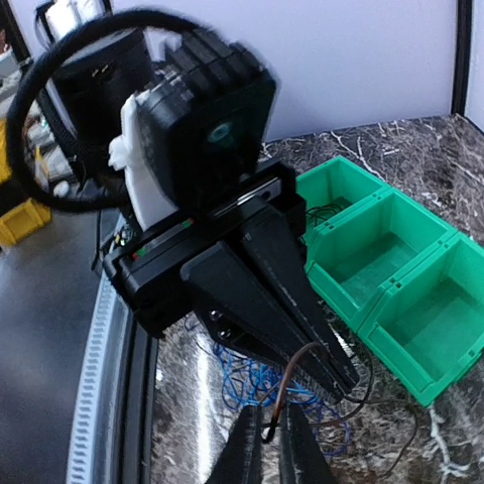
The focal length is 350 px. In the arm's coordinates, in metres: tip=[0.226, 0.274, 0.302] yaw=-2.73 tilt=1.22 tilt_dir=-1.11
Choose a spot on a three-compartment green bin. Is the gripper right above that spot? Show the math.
Three-compartment green bin: at (426, 297)
Spot straight below the gripper: (271, 418)
Error right in the picture ≈ 0.169 m
Error up in the picture ≈ 0.217 m
Picture right, in the arm's axes = (cos(yaw), sin(yaw)) = (cos(-2.73), sin(-2.73)) = (-0.916, -0.400)
Picture up, in the arm's axes = (-sin(yaw), cos(yaw)) = (0.400, -0.916)
Move = error right × picture right + error up × picture up = 0.169 × (-0.916, -0.400) + 0.217 × (0.400, -0.916) = (-0.068, -0.266) m
Goal = tip + move = (0.226, 0.274) + (-0.068, -0.266) = (0.158, 0.008) m
Length of the move = √((-0.068)² + (-0.266)²) = 0.275 m
Lined up (within 0.02 m)? 0.275 ≥ 0.02, so no
